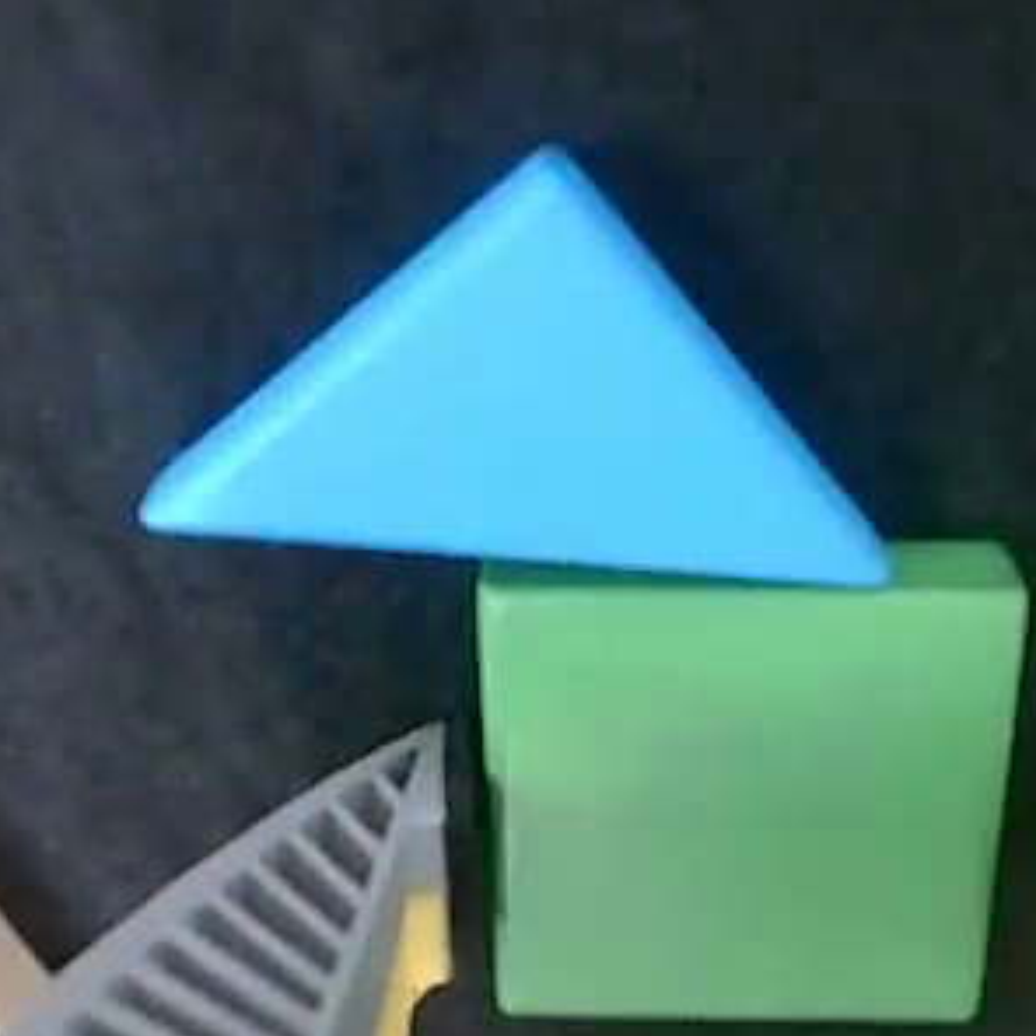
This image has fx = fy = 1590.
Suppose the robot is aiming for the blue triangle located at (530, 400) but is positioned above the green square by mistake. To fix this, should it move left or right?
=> Left
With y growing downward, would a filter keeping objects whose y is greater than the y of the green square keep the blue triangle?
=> No
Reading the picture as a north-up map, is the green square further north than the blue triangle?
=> No
